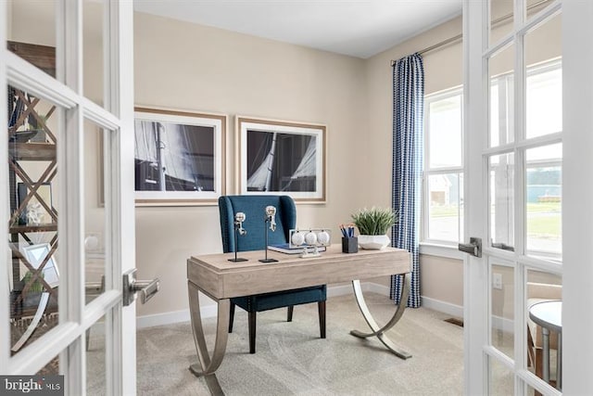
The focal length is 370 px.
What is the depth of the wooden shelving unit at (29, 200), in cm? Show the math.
Edge pixels: (31, 43), (34, 313)
Real size ≈ 36.2 cm
Size in pixels = sqrt((34 - 31)^2 + (313 - 43)^2) = 270 px
Distance = focal length * real size / size in pixels = 370 * 36.2 / 270 = 49.6 cm
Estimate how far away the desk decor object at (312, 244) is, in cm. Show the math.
Edge pixels: (290, 242), (330, 242)
Real size ≈ 26.6 cm
Size in pixels = 330 - 290 = 40 px
Distance = focal length * real size / size in pixels = 370 * 26.6 / 40 = 246.1 cm
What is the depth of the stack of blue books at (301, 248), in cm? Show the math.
Edge pixels: (268, 248), (326, 248)
Real size ≈ 39.9 cm
Size in pixels = 326 - 268 = 58 px
Distance = focal length * real size / size in pixels = 370 * 39.9 / 58 = 254.5 cm
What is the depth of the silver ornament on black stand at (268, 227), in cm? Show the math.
Edge pixels: (267, 206), (268, 263)
Real size ≈ 35.9 cm
Size in pixels = sqrt((268 - 267)^2 + (263 - 206)^2) = 57 px
Distance = focal length * real size / size in pixels = 370 * 35.9 / 57 = 233.0 cm
